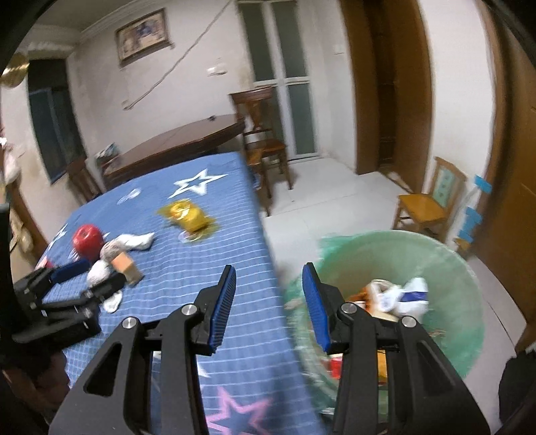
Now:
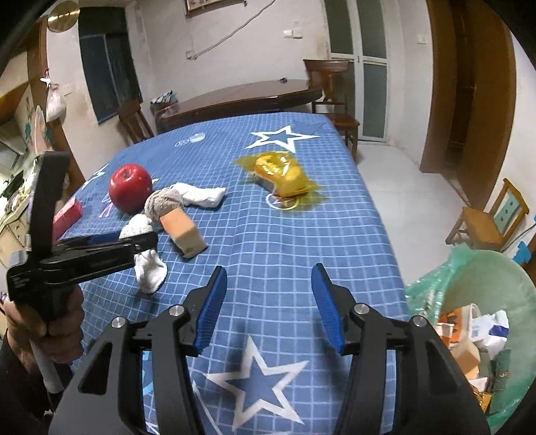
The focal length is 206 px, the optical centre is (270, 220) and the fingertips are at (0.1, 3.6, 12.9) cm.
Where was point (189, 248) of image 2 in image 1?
[132, 278]
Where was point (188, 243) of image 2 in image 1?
[130, 275]
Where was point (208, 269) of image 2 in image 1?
[145, 289]
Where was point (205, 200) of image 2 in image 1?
[140, 244]
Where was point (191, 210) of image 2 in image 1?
[133, 253]
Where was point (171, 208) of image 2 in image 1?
[118, 253]
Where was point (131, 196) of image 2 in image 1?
[90, 250]
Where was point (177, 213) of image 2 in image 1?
[121, 256]
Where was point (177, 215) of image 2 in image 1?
[121, 257]
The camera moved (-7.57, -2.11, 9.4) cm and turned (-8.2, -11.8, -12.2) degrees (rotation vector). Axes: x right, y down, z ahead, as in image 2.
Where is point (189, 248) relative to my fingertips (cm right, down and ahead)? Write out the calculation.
Match in image 1: (132, 278)
Lens distortion: too large to triangulate
Estimated depth ≈ 19.7 cm
Right of the camera ≈ -8.2 cm
Down from the camera ≈ 2.8 cm
Offset = (right, down, depth) - fingertips = (-8.2, 2.8, 19.7) - (0.1, 3.6, 12.9) = (-8.3, -0.8, 6.8) cm
If I closed now, would that point be between the fingertips? no
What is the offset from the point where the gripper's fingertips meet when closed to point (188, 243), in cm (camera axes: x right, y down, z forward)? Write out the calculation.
Match in image 1: (130, 275)
Lens distortion: too large to triangulate
Estimated depth ≈ 19.3 cm
Right of the camera ≈ -8.2 cm
Down from the camera ≈ 2.2 cm
Offset = (right, down, depth) - fingertips = (-8.2, 2.2, 19.3) - (0.1, 3.6, 12.9) = (-8.3, -1.4, 6.4) cm
If I closed now, would that point be between the fingertips? no
